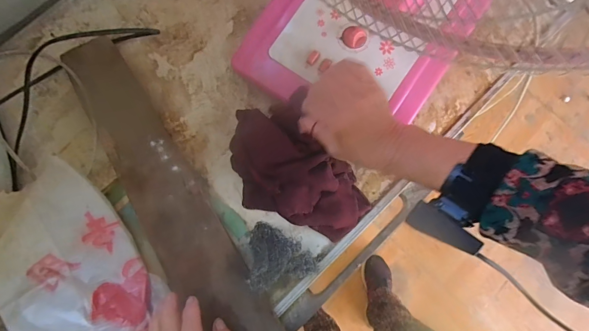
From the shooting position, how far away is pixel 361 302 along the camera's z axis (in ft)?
3.75

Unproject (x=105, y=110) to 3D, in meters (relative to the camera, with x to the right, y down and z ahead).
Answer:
(-0.252, -0.073, 0.430)

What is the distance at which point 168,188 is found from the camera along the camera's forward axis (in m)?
0.41

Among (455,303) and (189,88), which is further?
(455,303)

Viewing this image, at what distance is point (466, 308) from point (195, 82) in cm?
116.6

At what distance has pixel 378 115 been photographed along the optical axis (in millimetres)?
331

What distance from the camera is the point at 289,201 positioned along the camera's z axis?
396mm

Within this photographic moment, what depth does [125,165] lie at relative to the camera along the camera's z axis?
0.42 metres

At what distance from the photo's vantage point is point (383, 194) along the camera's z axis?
0.43m

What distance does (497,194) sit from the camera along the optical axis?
0.27m

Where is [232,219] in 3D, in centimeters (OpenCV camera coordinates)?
(-8.2, 7.1, 42.5)

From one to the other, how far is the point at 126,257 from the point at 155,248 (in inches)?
1.69

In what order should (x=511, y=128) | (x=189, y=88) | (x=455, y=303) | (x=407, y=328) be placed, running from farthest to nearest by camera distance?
(x=511, y=128), (x=455, y=303), (x=407, y=328), (x=189, y=88)

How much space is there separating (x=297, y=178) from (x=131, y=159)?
0.721 feet

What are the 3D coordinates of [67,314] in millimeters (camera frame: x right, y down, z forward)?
(-255, 168, 362)

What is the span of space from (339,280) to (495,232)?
198mm

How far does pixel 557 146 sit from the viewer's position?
137.2cm

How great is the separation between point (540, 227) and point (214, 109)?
0.39 metres

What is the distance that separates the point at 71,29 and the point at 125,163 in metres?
0.23

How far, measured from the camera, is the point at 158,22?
0.48 meters

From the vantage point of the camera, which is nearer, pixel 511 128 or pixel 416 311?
pixel 416 311

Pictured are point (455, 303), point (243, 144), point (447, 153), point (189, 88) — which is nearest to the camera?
point (447, 153)

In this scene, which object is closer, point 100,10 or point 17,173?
point 17,173
